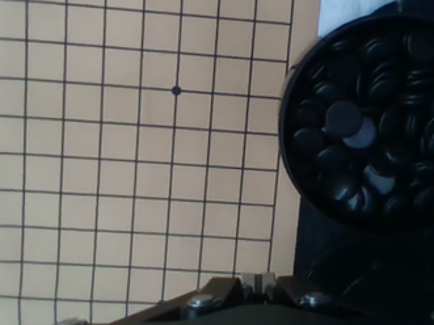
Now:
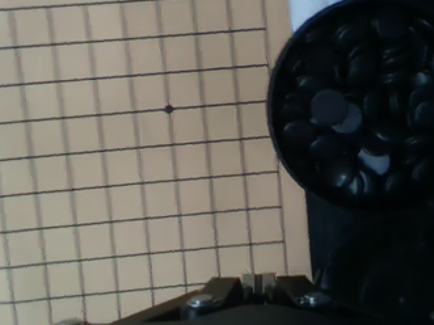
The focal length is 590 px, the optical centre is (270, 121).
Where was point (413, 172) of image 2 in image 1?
[417, 198]
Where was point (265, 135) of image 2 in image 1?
[272, 133]
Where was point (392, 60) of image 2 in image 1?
[418, 83]
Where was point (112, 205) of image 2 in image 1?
[101, 178]
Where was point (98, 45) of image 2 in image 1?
[114, 12]
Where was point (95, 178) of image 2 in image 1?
[89, 149]
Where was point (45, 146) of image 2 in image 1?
[42, 108]
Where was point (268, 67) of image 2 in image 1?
[286, 64]
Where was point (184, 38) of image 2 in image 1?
[205, 20]
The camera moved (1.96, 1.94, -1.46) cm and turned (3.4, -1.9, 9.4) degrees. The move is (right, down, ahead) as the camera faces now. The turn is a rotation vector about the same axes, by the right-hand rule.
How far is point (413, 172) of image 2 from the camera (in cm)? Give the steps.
In image 1: (417, 198)
Lens distortion: small
Without the rotation = (417, 198) rotated by (-3.4, 1.9, -9.4) degrees = (453, 207)
Shift in x = 453 - 413 = 40 px
Pixels from centre = 453 - 270 = 183 px
Depth = (focal length * move right - pixels from centre * move ahead) / shift = (590 * 1.96 - 183 * (-1.46)) / 40 = (1156.4 - (-267.18)) / 40 = 1423.58 / 40 = 35.6 cm
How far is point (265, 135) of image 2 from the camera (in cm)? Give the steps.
In image 1: (272, 133)
Lens distortion: small
Without the rotation = (272, 133) rotated by (-3.4, 1.9, -9.4) degrees = (296, 166)
Shift in x = 296 - 265 = 31 px
Pixels from centre = 296 - 270 = 26 px
Depth = (focal length * move right - pixels from centre * move ahead) / shift = (590 * 1.96 - 26 * (-1.46)) / 31 = (1156.4 - (-37.96)) / 31 = 1194.36 / 31 = 38.5 cm
